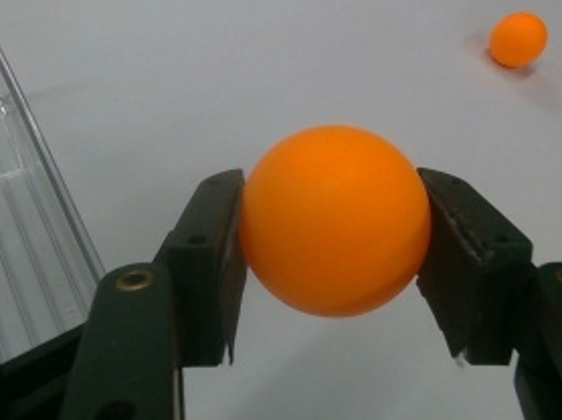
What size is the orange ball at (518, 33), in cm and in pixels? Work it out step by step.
Physical size ≈ 3.9 cm
Endpoints: (518, 13), (518, 67)
Size in the image = 67 − 13 = 54 px
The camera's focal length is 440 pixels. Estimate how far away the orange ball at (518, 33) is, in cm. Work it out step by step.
Depth = focal length × physical size ÷ size in the image = 440 × 3.9 ÷ 54 = 31.8 cm
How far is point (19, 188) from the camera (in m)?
0.208
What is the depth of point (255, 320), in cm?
19.1
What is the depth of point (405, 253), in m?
0.071
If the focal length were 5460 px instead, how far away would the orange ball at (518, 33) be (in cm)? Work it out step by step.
Depth = focal length × physical size ÷ size in the image = 5460 × 3.9 ÷ 54 = 394.3 cm
